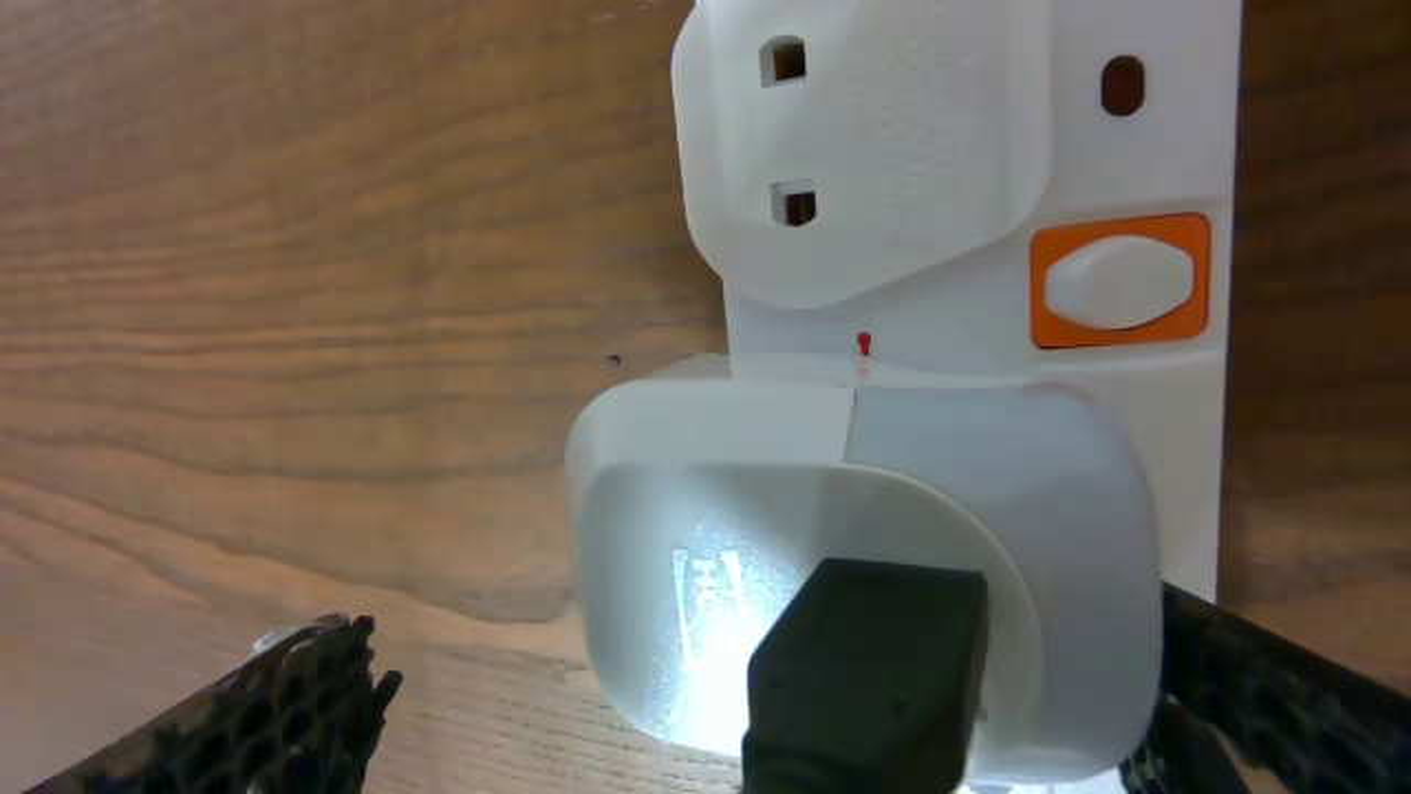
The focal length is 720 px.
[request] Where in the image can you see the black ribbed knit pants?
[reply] Can't see any black ribbed knit pants.
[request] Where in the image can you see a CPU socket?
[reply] Not in frame.
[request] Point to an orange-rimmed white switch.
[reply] (1121, 281)
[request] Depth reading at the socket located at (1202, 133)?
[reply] 8.5 centimetres.
